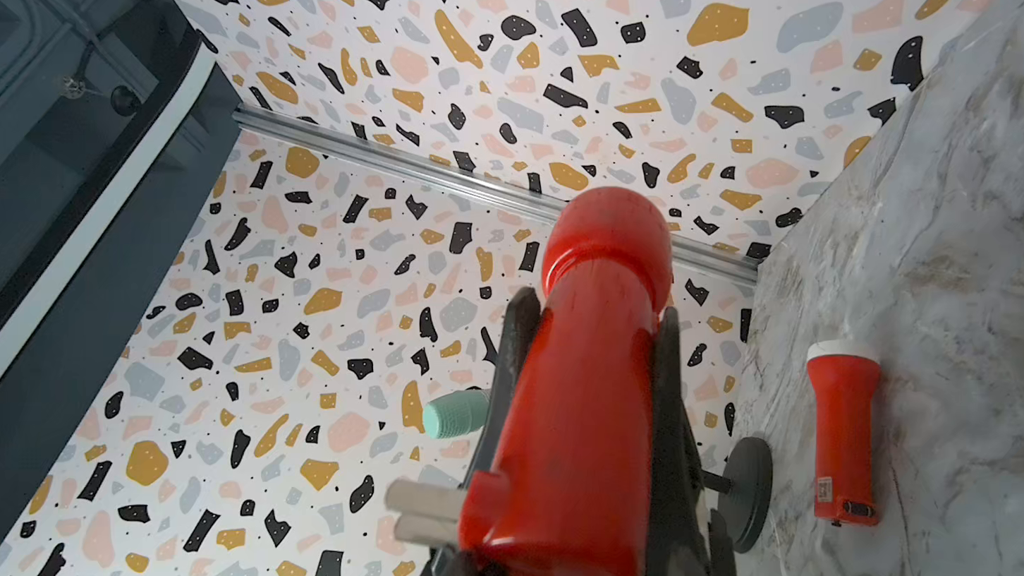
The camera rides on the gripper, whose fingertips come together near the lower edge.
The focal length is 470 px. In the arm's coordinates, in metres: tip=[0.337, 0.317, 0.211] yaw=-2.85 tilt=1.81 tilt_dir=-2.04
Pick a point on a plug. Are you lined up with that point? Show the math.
Plug: pixel (422, 509)
Spot straight below the gripper: (575, 574)
Error right in the picture: about -0.001 m
Error up in the picture: about 0.004 m
Picture right, in the arm's axes = (cos(yaw), sin(yaw)) = (cos(-2.85), sin(-2.85)) = (-0.958, -0.287)
Picture up, in the arm's axes = (-sin(yaw), cos(yaw)) = (0.287, -0.958)
Move = error right * picture right + error up * picture up = -0.001 * (-0.958, -0.287) + 0.004 * (0.287, -0.958) = (0.002, -0.004) m
Target = tip + move = (0.337, 0.317) + (0.002, -0.004) = (0.339, 0.313) m
Distance to move = sqrt(0.002^2 + (-0.004)^2) = 0.004 m
Lined up (within 0.02 m)? 0.004 < 0.02, so yes
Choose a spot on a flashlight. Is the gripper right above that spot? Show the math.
Flashlight: pixel (580, 395)
Spot straight below the gripper: (575, 574)
Error right in the picture: about 0.032 m
Error up in the picture: about 0.003 m
Picture right, in the arm's axes = (cos(yaw), sin(yaw)) = (cos(-2.85), sin(-2.85)) = (-0.958, -0.287)
Picture up, in the arm's axes = (-sin(yaw), cos(yaw)) = (0.287, -0.958)
Move = error right * picture right + error up * picture up = 0.032 * (-0.958, -0.287) + 0.003 * (0.287, -0.958) = (-0.030, -0.012) m
Target = tip + move = (0.337, 0.317) + (-0.030, -0.012) = (0.307, 0.305) m
Distance to move = sqrt((-0.030)^2 + (-0.012)^2) = 0.032 m
Lined up (within 0.02 m)? 0.032 >= 0.02, so no
